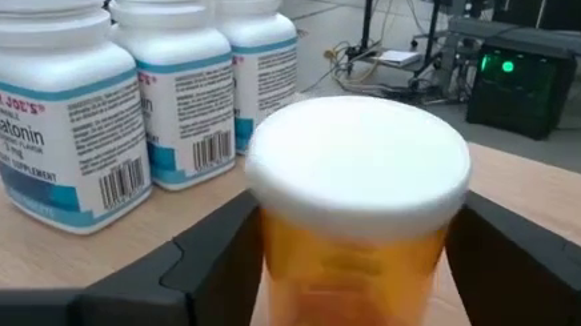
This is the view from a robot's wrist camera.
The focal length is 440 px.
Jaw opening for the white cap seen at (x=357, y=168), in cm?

It's about 4.6 cm across.

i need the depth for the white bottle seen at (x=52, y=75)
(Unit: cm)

13.7 cm or so.

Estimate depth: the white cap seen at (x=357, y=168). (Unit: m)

Roughly 0.089 m from the viewpoint.

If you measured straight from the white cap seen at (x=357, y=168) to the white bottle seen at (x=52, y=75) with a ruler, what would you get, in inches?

~4.2 in

